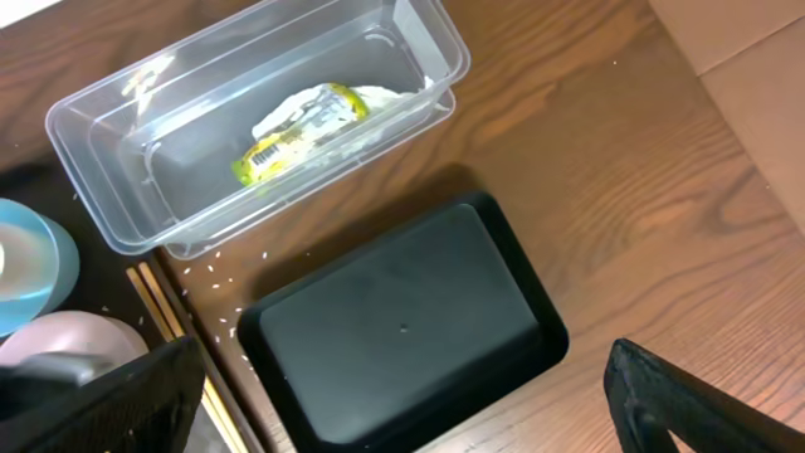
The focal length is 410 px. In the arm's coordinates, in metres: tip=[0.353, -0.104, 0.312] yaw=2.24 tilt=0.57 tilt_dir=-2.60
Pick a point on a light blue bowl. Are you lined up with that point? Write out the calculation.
Light blue bowl: pixel (38, 302)
Where the gripper would land: (374, 303)
Gap right in the picture: about -0.292 m
Gap up in the picture: about 0.000 m
Picture right, in the arm's axes = (cos(yaw), sin(yaw)) = (cos(2.24), sin(2.24)) = (-0.620, 0.784)
Picture up, in the arm's axes = (-sin(yaw), cos(yaw)) = (-0.784, -0.620)
Move = gap right * picture right + gap up * picture up = -0.292 * (-0.620, 0.784) + 0.000 * (-0.784, -0.620) = (0.181, -0.229) m
New position = tip + move = (0.353, -0.104) + (0.181, -0.229) = (0.534, -0.333) m
Distance to move = sqrt(0.181^2 + (-0.229)^2) = 0.292 m
Lined up (within 0.02 m)? 0.292 >= 0.02, so no
